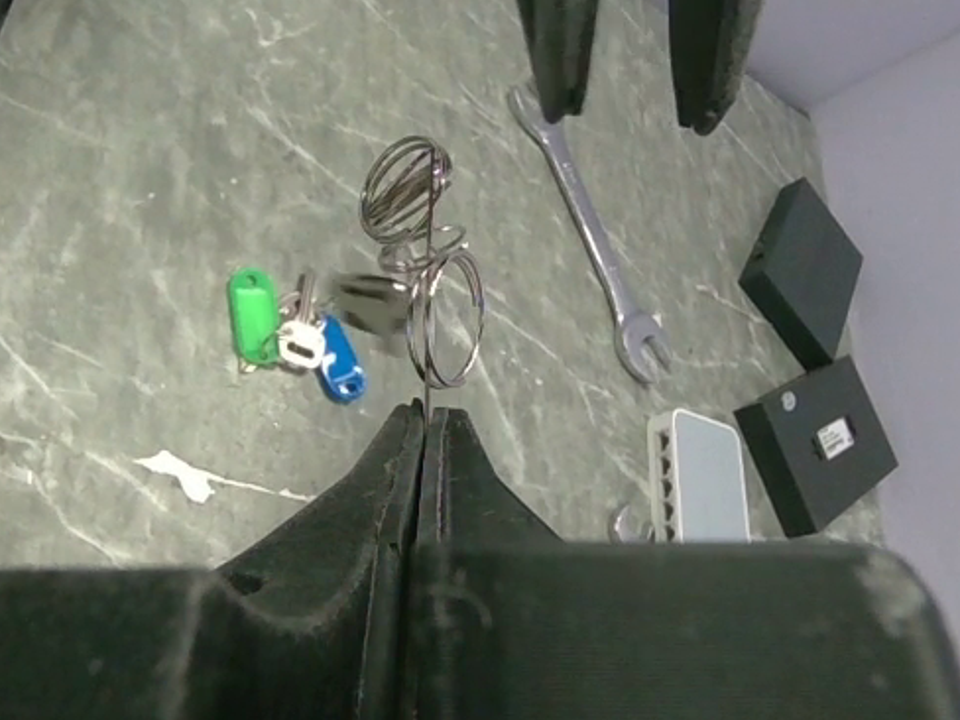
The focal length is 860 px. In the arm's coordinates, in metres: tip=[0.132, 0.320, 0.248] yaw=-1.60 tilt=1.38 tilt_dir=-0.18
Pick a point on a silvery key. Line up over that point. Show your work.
Silvery key: at (370, 292)
Where the gripper would land: (73, 594)
Error right in the image ≈ 0.114 m
Error up in the image ≈ 0.160 m
Image right, in the arm's axes = (cos(yaw), sin(yaw)) = (cos(-1.60), sin(-1.60)) = (-0.029, -1.000)
Image up, in the arm's axes = (-sin(yaw), cos(yaw)) = (1.000, -0.029)
Move = error right * image right + error up * image up = 0.114 * (-0.029, -1.000) + 0.160 * (1.000, -0.029) = (0.157, -0.119) m
Target = tip + move = (0.132, 0.320) + (0.157, -0.119) = (0.289, 0.201) m
Length of the move = sqrt(0.157^2 + (-0.119)^2) = 0.197 m
Lined up before the move (within 0.02 m)? 0.197 >= 0.02, so no
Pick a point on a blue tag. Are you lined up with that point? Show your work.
Blue tag: at (341, 362)
Where the gripper would land: (73, 594)
Error right in the image ≈ 0.102 m
Error up in the image ≈ 0.119 m
Image right, in the arm's axes = (cos(yaw), sin(yaw)) = (cos(-1.60), sin(-1.60)) = (-0.029, -1.000)
Image up, in the arm's axes = (-sin(yaw), cos(yaw)) = (1.000, -0.029)
Move = error right * image right + error up * image up = 0.102 * (-0.029, -1.000) + 0.119 * (1.000, -0.029) = (0.116, -0.105) m
Target = tip + move = (0.132, 0.320) + (0.116, -0.105) = (0.248, 0.215) m
Length of the move = sqrt(0.116^2 + (-0.105)^2) = 0.156 m
Lined up (within 0.02 m)? 0.156 >= 0.02, so no
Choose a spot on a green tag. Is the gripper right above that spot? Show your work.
Green tag: at (250, 315)
Where the gripper would land: (73, 594)
Error right in the image ≈ 0.053 m
Error up in the image ≈ 0.131 m
Image right, in the arm's axes = (cos(yaw), sin(yaw)) = (cos(-1.60), sin(-1.60)) = (-0.029, -1.000)
Image up, in the arm's axes = (-sin(yaw), cos(yaw)) = (1.000, -0.029)
Move = error right * image right + error up * image up = 0.053 * (-0.029, -1.000) + 0.131 * (1.000, -0.029) = (0.129, -0.057) m
Target = tip + move = (0.132, 0.320) + (0.129, -0.057) = (0.261, 0.263) m
Length of the move = sqrt(0.129^2 + (-0.057)^2) = 0.141 m
Lined up (within 0.02 m)? 0.141 >= 0.02, so no
